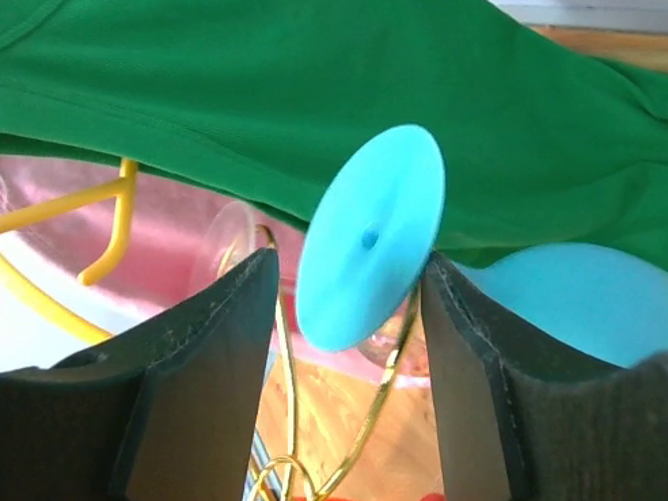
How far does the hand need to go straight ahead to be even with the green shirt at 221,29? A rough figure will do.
~0.16 metres
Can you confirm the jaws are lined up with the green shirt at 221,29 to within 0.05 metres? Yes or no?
no
